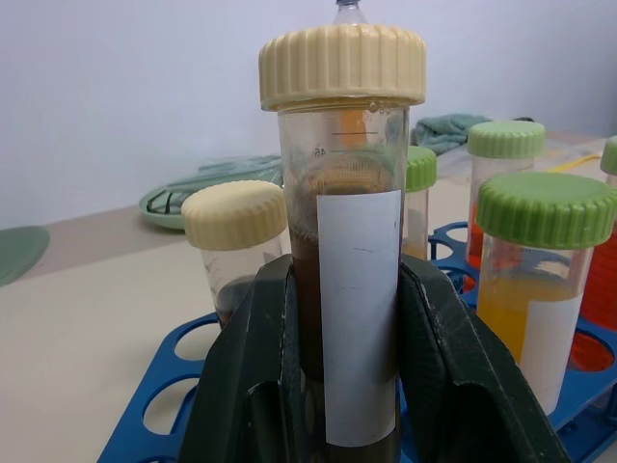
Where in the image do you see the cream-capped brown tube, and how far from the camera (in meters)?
(341, 242), 0.072 meters

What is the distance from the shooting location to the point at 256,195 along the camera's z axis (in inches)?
5.08

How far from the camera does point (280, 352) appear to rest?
2.37 inches

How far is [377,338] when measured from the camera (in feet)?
0.252

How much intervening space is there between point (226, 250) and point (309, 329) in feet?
0.170

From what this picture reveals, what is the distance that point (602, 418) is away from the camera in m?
0.159

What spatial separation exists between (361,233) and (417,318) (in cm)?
1.9

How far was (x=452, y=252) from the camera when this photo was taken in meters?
0.218

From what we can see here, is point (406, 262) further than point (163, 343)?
No

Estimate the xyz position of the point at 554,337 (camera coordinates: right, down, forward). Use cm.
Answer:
(7.2, 3.1, 11.1)

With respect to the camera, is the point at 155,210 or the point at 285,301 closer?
the point at 285,301

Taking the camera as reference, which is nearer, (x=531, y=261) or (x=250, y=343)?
(x=250, y=343)

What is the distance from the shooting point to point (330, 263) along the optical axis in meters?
0.074

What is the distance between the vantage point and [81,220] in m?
0.505

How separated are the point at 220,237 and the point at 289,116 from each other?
0.189ft

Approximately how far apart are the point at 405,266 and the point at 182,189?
1.432ft

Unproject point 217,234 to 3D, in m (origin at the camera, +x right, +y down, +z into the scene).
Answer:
(-0.029, 0.001, 0.120)

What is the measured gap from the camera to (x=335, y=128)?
2.77 inches
